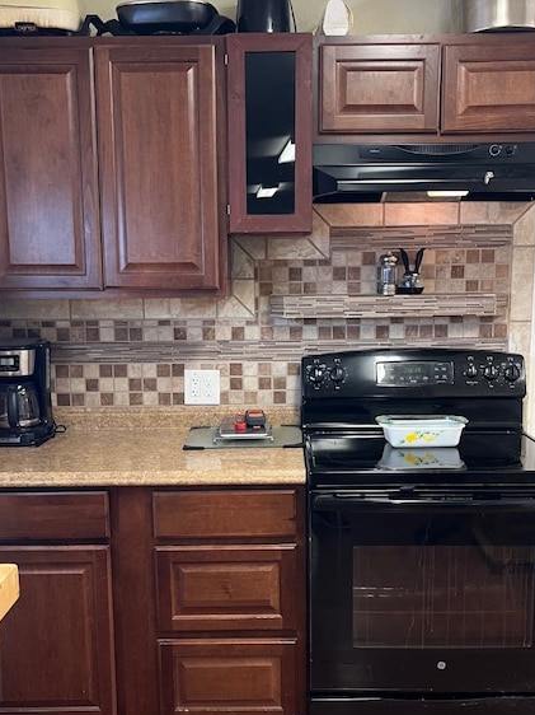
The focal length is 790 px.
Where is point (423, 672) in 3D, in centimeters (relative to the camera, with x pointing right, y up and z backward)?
(45, -90, -221)

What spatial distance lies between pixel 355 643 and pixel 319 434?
0.68m

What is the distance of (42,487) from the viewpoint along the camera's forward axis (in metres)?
2.21

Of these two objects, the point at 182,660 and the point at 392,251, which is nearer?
the point at 182,660

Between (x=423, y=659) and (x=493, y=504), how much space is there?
490mm

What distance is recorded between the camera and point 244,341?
276 cm

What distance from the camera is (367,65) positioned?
2.36m

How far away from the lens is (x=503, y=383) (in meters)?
2.70

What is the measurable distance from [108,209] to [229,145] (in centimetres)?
41

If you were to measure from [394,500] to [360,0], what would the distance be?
1649 mm

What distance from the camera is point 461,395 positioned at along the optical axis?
270cm

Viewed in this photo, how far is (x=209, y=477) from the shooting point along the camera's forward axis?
2.20 meters

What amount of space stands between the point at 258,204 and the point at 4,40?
2.85 feet

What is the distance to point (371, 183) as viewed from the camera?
235cm

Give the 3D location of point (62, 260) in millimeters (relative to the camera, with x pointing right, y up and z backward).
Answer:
(-622, 294, -2415)

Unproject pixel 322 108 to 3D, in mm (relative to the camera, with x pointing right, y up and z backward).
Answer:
(161, 733, -2377)

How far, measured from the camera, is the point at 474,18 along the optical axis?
7.78 ft

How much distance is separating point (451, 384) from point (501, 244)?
507 mm

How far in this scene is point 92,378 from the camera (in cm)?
275

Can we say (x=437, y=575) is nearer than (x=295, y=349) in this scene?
Yes
